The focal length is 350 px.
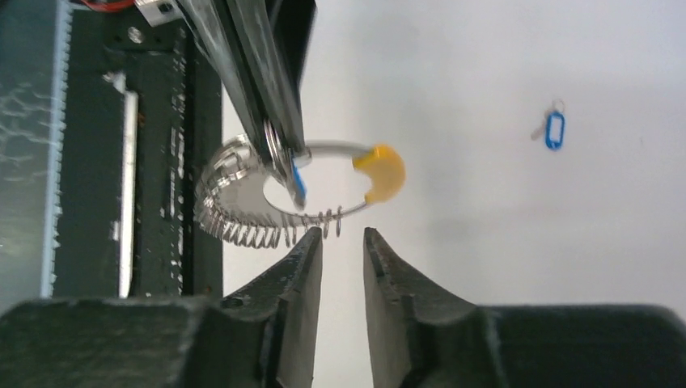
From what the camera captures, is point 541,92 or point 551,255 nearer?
point 551,255

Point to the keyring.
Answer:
(243, 220)

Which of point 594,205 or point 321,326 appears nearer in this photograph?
point 321,326

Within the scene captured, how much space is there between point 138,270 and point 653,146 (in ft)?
2.066

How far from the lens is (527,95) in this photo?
1.419 ft

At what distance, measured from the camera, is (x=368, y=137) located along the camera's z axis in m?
0.398

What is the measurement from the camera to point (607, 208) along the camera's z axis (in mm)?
426

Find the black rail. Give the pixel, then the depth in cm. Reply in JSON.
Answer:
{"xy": [163, 161], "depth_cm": 36.4}

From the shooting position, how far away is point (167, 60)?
377mm

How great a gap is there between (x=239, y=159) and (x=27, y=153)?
0.367 metres

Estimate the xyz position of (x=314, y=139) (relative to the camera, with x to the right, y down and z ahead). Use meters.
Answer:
(-0.035, -0.061, 0.389)

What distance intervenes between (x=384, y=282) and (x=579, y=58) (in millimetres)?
507

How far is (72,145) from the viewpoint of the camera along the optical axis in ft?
1.154

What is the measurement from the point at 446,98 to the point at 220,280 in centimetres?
33.0

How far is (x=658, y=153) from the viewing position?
0.446 metres

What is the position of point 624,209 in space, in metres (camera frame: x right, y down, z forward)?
(0.348, 0.019, 0.429)

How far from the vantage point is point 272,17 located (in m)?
0.104

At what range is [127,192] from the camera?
353mm

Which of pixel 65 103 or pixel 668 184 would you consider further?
pixel 668 184
